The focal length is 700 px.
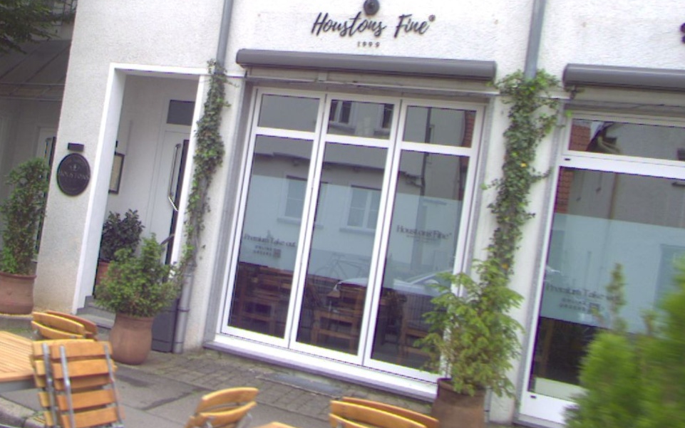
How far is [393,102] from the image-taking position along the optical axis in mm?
7145

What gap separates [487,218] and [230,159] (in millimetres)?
2599

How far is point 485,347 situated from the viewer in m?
5.45

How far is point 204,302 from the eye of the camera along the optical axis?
23.8 ft

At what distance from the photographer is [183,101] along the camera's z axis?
8734 millimetres

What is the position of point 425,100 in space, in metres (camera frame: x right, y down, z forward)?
(0.78, -1.06, 7.05)

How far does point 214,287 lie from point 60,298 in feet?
6.53

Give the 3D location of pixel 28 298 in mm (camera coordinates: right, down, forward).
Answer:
(-3341, 880, 7077)

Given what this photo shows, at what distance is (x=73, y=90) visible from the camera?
784 cm

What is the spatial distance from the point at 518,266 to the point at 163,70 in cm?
412

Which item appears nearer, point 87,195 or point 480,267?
point 480,267

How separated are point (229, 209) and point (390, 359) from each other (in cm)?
248

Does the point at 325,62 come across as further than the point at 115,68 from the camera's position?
No

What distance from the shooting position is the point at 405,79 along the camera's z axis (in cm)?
688

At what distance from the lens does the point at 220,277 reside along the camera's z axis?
730cm

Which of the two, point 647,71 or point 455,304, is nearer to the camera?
point 455,304

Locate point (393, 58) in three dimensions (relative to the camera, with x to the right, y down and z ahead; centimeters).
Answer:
(45, -138, 668)

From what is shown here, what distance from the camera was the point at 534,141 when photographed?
6521 millimetres

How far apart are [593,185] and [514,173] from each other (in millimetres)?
3931

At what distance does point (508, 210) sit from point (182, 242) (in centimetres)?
325

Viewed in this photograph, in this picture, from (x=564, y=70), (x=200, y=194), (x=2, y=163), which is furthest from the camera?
(x=2, y=163)

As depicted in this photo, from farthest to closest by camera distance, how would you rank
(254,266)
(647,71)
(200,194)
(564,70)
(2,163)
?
(2,163) → (254,266) → (200,194) → (564,70) → (647,71)

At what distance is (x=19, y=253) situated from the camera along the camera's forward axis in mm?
7127
